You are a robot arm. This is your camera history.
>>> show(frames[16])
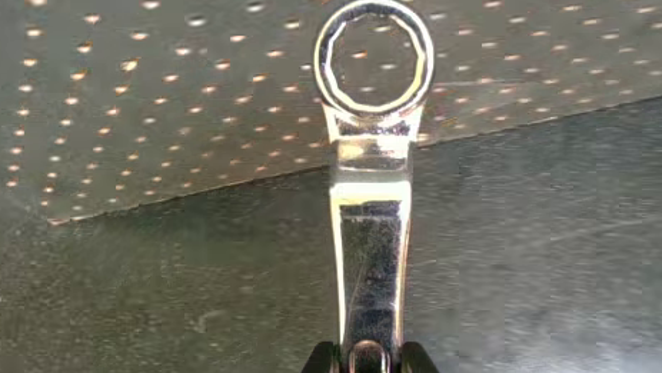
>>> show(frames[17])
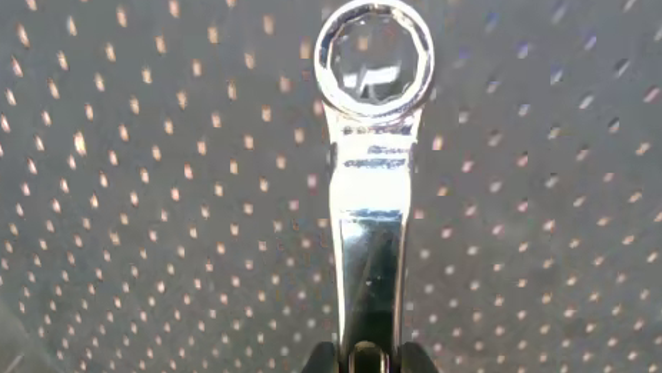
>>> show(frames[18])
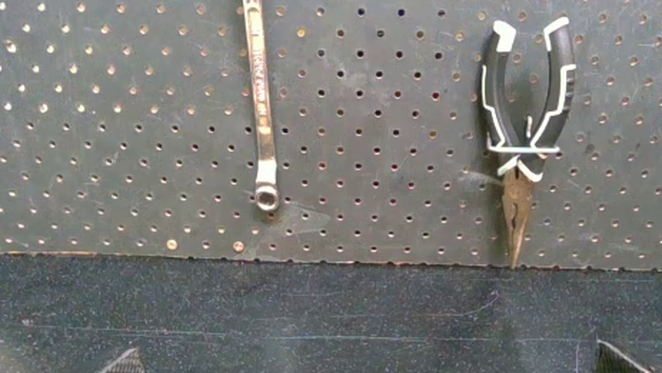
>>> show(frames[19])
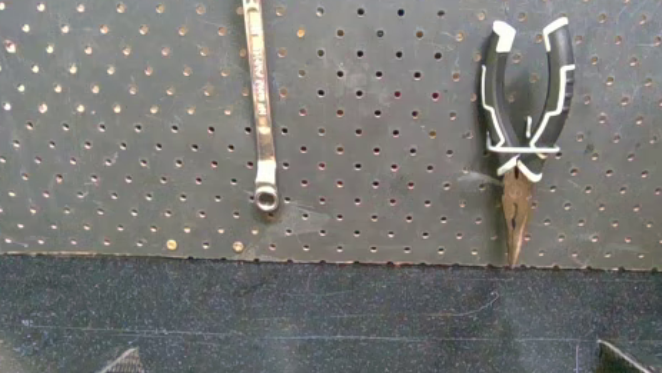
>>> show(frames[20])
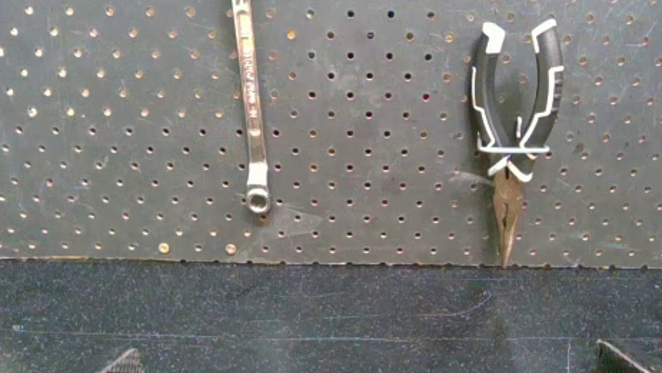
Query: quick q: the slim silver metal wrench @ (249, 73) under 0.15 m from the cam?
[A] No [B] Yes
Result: [A] No
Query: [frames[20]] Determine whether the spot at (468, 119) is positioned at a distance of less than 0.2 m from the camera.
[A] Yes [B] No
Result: [B] No
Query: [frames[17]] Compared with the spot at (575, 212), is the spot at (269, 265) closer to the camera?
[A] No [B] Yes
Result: [A] No
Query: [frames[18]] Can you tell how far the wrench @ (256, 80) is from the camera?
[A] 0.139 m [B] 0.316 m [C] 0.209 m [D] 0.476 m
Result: [B] 0.316 m
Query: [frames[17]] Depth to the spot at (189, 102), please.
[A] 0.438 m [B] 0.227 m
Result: [B] 0.227 m
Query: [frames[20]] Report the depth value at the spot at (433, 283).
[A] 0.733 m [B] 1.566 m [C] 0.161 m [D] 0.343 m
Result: [D] 0.343 m
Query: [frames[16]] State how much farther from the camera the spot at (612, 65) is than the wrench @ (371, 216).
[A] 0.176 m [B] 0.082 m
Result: [A] 0.176 m
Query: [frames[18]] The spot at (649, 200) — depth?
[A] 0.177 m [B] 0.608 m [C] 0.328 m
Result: [C] 0.328 m
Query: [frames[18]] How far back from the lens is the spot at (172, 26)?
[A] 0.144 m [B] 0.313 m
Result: [B] 0.313 m
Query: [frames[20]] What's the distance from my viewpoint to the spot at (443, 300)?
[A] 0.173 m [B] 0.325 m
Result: [B] 0.325 m
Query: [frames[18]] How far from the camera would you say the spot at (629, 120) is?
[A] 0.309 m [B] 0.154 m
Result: [A] 0.309 m
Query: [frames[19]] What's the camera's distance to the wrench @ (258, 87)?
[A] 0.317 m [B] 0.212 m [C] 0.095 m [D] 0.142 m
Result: [A] 0.317 m
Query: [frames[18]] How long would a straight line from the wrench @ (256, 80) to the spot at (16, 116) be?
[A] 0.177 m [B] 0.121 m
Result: [A] 0.177 m
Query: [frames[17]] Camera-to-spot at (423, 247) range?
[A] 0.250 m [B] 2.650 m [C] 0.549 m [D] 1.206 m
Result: [A] 0.250 m
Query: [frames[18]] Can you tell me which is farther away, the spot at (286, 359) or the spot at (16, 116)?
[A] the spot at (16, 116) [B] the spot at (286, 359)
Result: [A] the spot at (16, 116)
